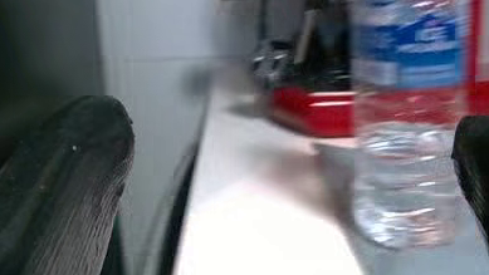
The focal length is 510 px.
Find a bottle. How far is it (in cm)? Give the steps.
Position in the image: (409, 9)
Opposite edges: (351, 55), (465, 55)
Size in the image = 465 - 351 = 114 px
True size ~ 5.9 cm
Depth = focal length * true size / size in the image = 510 * 5.9 / 114 = 26.4 cm
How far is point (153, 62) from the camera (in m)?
0.703
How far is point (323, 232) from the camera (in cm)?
32.0
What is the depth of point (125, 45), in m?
0.694
